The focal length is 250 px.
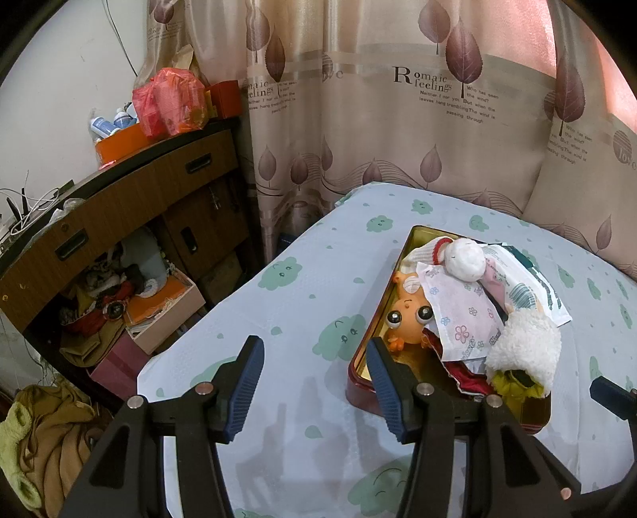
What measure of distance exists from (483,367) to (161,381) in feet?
0.981

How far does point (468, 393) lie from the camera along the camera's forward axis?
0.473 feet

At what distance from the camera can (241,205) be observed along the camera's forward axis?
811mm

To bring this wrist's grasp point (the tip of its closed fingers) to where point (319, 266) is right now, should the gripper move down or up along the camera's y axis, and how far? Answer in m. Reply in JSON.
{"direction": "up", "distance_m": 0.045}

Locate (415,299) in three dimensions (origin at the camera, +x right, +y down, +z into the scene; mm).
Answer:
(92, 22, 207)

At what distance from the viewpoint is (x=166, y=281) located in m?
0.767

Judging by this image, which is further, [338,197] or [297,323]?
[338,197]

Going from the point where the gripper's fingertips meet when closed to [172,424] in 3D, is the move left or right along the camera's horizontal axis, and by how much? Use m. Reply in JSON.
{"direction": "left", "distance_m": 0.046}

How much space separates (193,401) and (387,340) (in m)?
0.188

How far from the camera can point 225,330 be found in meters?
0.249

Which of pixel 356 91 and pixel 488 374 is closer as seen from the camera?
pixel 488 374

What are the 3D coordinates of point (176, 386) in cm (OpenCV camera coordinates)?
(-13.8, 11.2, 19.9)

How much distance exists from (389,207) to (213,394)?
45.7cm

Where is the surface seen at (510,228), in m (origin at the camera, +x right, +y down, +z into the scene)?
(0.399, -0.093, 0.372)

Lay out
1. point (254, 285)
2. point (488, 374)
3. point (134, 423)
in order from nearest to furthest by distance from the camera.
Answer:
point (134, 423)
point (488, 374)
point (254, 285)

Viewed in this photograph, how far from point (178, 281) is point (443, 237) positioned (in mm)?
811

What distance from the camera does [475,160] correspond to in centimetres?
39.4

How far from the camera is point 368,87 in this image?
418mm

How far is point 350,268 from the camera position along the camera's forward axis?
12.33 inches

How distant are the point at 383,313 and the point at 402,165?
17.51 inches

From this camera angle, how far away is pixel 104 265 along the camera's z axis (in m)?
0.605

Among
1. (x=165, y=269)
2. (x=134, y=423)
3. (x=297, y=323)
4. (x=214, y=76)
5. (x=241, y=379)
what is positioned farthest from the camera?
(x=165, y=269)

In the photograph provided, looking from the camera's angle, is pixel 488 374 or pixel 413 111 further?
pixel 413 111

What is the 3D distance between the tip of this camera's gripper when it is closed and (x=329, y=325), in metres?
0.119

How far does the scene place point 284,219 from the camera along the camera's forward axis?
2.426ft

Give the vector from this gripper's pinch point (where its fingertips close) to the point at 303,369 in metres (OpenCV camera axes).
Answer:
(-0.009, 0.051, 0.080)

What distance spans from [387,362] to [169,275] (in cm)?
90.0
